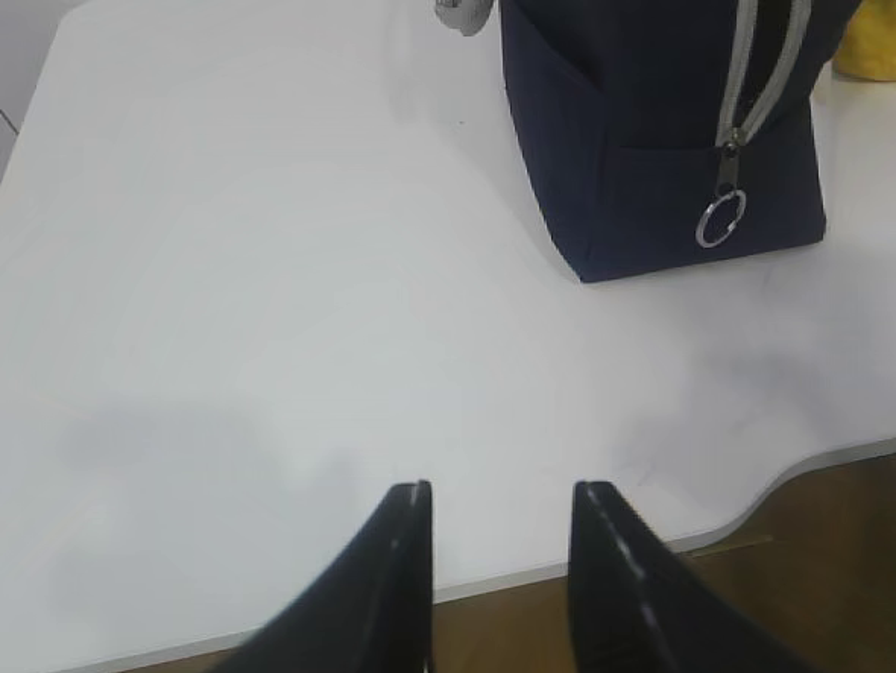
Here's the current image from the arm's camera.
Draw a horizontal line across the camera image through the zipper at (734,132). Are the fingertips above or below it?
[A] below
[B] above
[A]

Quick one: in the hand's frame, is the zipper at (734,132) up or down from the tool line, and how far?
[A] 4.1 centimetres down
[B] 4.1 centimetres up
[B]

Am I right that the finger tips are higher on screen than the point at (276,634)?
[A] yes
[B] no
[A]

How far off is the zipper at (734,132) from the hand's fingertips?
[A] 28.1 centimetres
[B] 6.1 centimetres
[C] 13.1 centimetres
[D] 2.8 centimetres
[A]

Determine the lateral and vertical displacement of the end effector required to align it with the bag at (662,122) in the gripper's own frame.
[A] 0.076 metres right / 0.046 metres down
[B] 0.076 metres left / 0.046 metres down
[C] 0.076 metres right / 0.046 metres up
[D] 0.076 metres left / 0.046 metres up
[C]

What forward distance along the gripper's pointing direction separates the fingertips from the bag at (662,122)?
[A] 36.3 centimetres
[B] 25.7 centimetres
[B]

